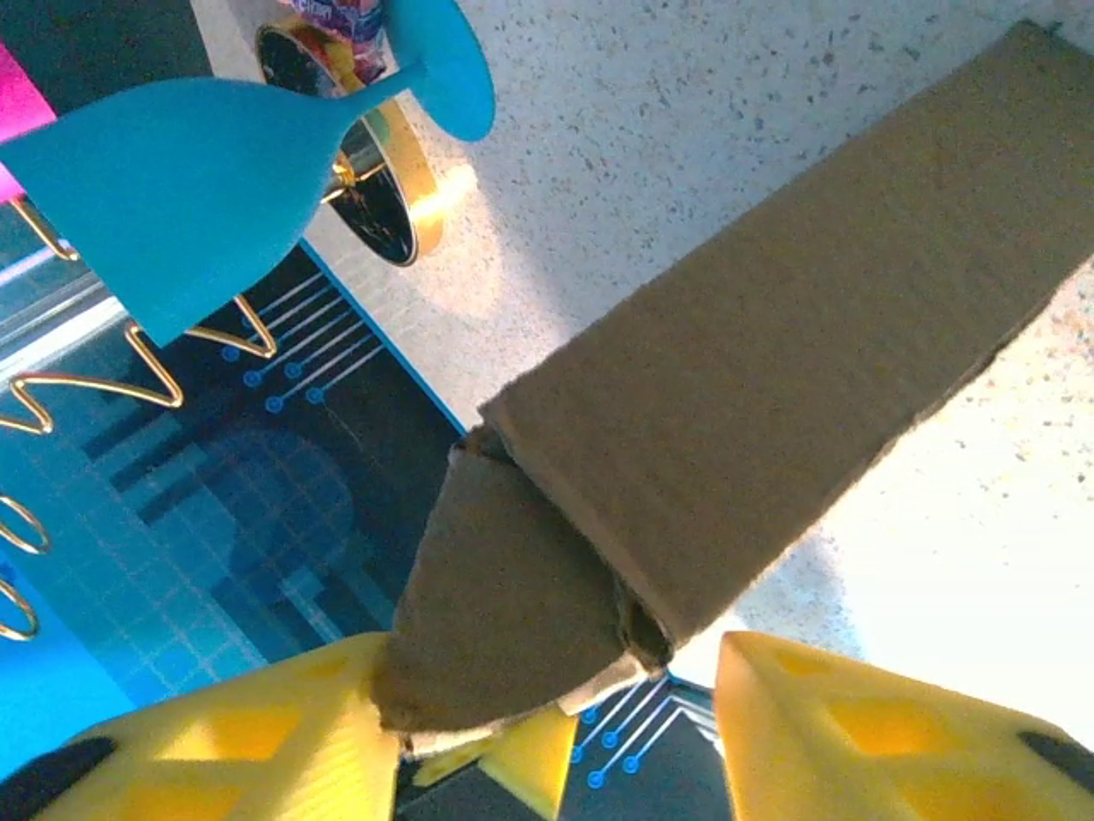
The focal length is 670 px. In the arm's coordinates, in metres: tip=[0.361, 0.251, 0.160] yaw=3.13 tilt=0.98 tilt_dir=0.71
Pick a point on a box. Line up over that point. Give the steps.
Box: pixel (804, 342)
Spot straight below the gripper: (1069, 173)
Error right in the image ≈ -0.006 m
Error up in the image ≈ 0.020 m, ignoring height (the point only appears below the landing spot because of the viewpoint)
Image right, in the arm's axes = (cos(yaw), sin(yaw)) = (cos(3.13), sin(3.13)) = (-1.000, 0.012)
Image up, in the arm's axes = (-sin(yaw), cos(yaw)) = (-0.012, -1.000)
Move = error right × image right + error up × image up = -0.006 × (-1.000, 0.012) + 0.020 × (-0.012, -1.000) = (0.006, -0.020) m
Goal = tip + move = (0.361, 0.251) + (0.006, -0.020) = (0.367, 0.231) m
Distance to move = √(0.006² + (-0.020)²) = 0.021 m
Lined up before the move (within 0.02 m)? 0.021 ≥ 0.02, so no
